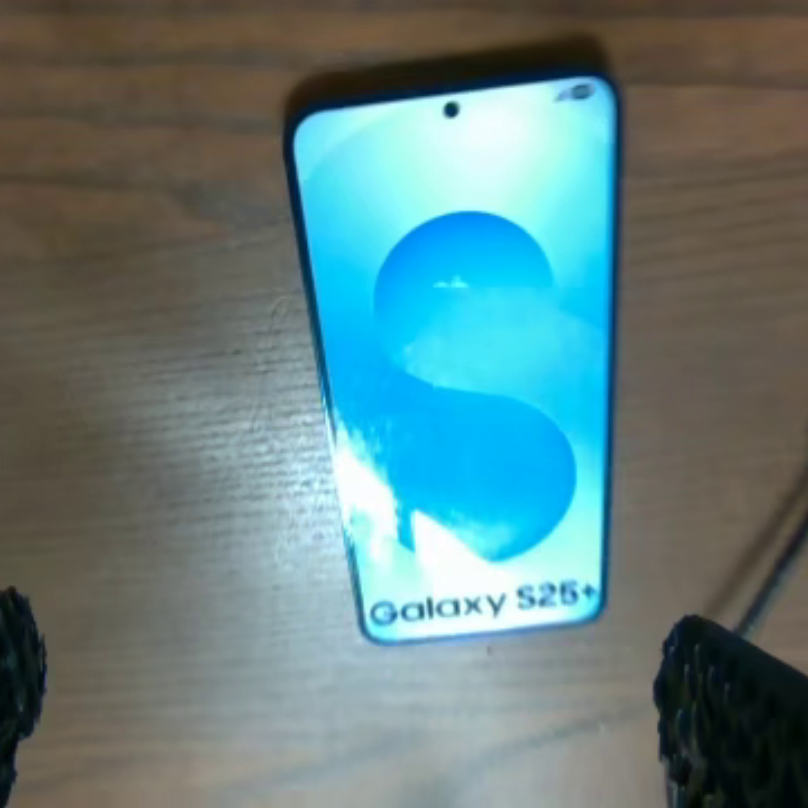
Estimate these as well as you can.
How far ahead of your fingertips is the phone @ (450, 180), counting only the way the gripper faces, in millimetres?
Approx. 103 millimetres.
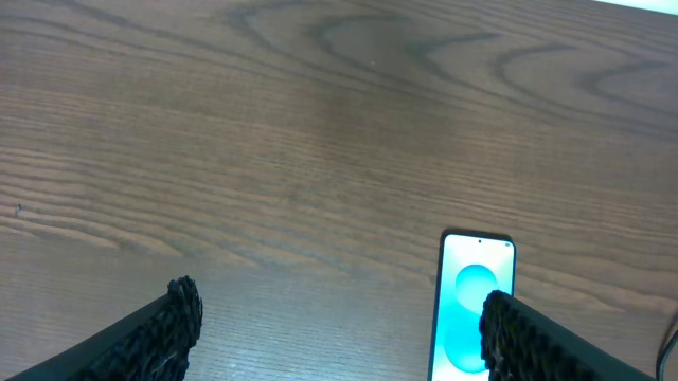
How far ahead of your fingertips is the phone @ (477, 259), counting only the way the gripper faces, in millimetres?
Approx. 208 millimetres.
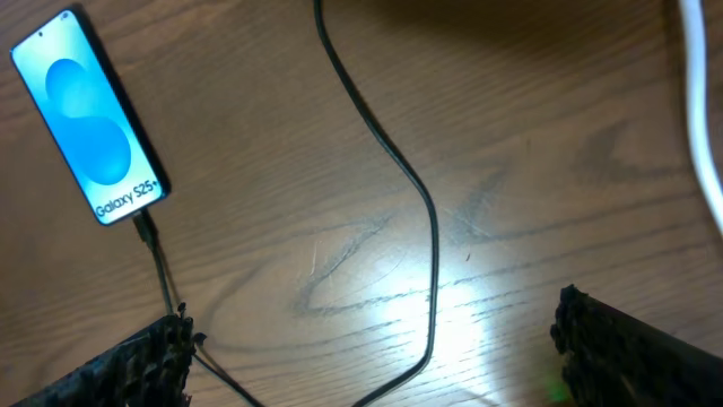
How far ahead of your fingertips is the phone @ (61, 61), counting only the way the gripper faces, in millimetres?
Approx. 229 millimetres.
